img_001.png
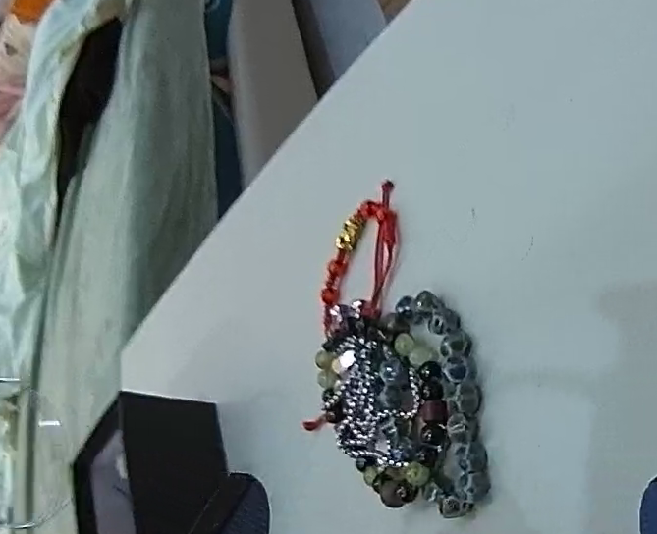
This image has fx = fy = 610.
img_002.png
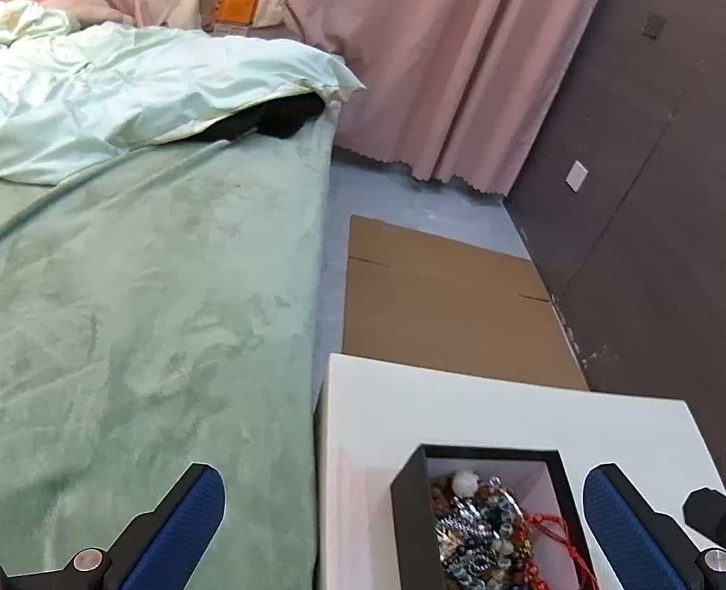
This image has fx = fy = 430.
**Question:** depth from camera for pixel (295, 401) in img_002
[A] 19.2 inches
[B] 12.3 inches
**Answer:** [B] 12.3 inches

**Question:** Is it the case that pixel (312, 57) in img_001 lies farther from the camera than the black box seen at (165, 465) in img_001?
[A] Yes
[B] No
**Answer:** [A] Yes

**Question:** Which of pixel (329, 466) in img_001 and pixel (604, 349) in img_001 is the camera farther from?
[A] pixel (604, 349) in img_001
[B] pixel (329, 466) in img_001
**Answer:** [B] pixel (329, 466) in img_001

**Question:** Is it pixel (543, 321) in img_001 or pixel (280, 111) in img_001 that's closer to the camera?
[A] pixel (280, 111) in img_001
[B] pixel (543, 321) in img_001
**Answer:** [B] pixel (543, 321) in img_001

